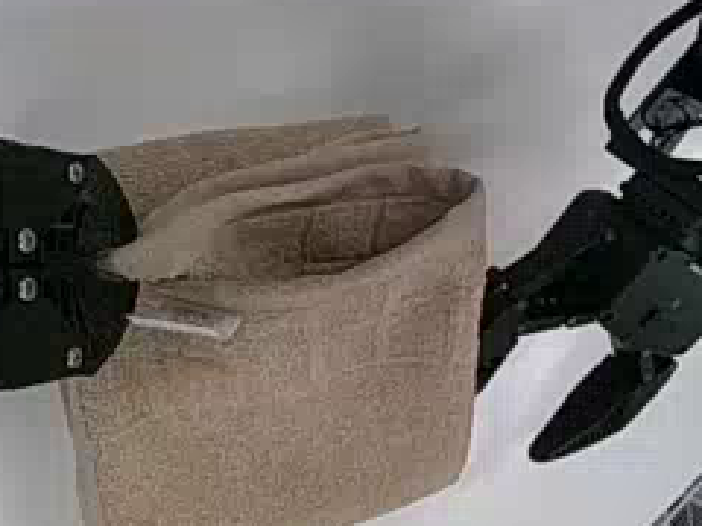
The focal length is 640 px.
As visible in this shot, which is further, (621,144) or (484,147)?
(484,147)

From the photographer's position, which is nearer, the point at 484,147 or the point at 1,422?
the point at 1,422

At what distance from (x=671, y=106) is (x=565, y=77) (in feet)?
0.305

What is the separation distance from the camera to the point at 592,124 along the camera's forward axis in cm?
42.0

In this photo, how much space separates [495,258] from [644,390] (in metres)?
0.113

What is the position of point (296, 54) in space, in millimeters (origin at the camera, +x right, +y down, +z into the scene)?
(-25, -99, 299)

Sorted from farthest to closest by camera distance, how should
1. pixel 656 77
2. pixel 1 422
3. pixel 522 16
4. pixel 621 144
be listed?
pixel 656 77 > pixel 522 16 > pixel 621 144 > pixel 1 422

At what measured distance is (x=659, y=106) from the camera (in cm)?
31.9

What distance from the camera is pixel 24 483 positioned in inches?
10.58

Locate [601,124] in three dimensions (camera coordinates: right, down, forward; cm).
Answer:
(16.8, -9.3, 42.5)

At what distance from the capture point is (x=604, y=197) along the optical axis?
0.295 meters

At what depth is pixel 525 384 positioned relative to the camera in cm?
43.2

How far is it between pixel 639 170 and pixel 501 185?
0.100 meters

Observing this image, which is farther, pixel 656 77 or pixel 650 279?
pixel 656 77

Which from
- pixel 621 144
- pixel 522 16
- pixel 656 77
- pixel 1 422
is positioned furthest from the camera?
pixel 656 77

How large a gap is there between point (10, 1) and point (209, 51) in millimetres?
78

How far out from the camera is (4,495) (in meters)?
0.265

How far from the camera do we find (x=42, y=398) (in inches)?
10.49

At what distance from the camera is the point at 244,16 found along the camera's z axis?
0.282 meters

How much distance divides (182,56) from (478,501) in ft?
1.099

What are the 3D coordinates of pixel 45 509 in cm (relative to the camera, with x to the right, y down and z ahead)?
(-13.3, 10.8, 27.5)

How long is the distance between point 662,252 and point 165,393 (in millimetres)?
209

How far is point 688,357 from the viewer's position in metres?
0.546
